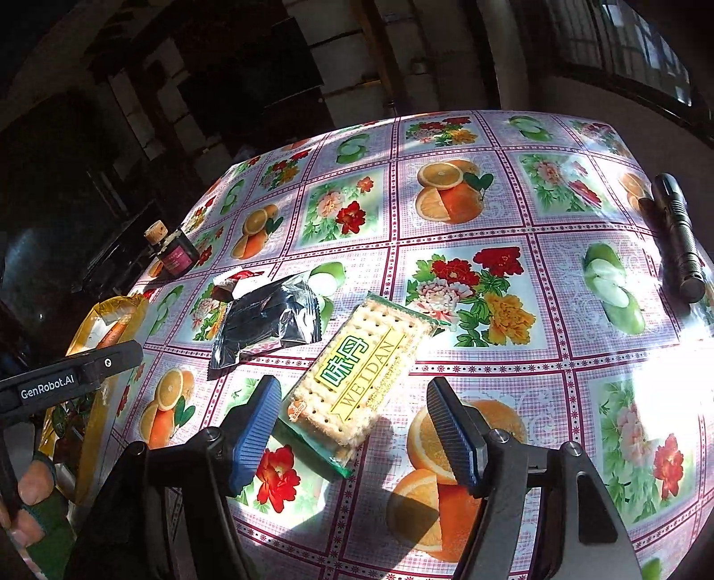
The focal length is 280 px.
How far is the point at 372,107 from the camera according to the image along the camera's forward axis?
1773 mm

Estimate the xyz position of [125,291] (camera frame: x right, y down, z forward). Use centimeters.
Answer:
(-159.4, -11.6, 143.3)

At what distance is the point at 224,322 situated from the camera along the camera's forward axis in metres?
0.213

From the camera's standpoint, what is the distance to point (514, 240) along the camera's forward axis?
0.637 feet

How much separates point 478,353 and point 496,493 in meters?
0.113

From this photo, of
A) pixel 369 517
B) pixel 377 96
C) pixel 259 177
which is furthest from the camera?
pixel 377 96

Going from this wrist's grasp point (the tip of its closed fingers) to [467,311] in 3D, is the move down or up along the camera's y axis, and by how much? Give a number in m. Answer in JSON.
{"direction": "up", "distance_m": 0.034}

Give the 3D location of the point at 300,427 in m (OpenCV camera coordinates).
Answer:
(-0.029, 0.067, 0.142)

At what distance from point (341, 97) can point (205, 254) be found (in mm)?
2119

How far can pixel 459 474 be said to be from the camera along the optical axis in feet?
0.234

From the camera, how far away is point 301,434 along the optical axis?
0.463 ft

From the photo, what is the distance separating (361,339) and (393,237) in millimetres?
124

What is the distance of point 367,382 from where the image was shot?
5.64 inches

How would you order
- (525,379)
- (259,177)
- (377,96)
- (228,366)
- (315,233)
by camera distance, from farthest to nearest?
(377,96) → (259,177) → (315,233) → (228,366) → (525,379)

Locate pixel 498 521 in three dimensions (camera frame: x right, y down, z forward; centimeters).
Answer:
(3.3, 4.9, 4.2)

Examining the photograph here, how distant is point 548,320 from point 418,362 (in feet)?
0.309

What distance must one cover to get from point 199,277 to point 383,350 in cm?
30.2

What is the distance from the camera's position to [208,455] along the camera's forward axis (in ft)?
0.214

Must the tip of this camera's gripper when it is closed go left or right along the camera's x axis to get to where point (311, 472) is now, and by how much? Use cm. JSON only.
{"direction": "left", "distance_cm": 2.5}

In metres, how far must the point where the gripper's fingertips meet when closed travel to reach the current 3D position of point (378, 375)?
0.020

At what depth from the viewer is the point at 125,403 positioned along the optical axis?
0.224 meters

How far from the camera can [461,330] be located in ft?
0.546

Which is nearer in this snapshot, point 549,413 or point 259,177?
point 549,413

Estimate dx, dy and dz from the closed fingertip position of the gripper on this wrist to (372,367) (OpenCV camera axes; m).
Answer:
(0.010, -0.004, 0.018)

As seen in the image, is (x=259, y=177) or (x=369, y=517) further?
(x=259, y=177)

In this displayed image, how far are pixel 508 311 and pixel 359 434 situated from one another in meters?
0.124

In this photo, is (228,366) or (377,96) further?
(377,96)
